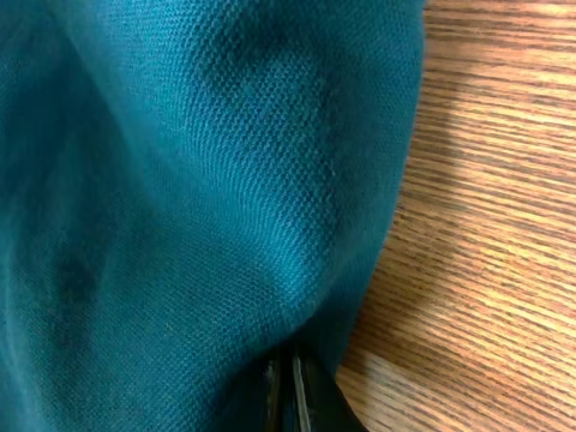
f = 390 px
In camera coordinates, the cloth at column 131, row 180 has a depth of eleven centimetres.
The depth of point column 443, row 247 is nine centimetres.
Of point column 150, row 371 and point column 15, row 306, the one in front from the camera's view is point column 150, row 371.
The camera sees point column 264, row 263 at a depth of eight centimetres.
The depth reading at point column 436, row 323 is ten centimetres.
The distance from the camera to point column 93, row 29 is ten centimetres.
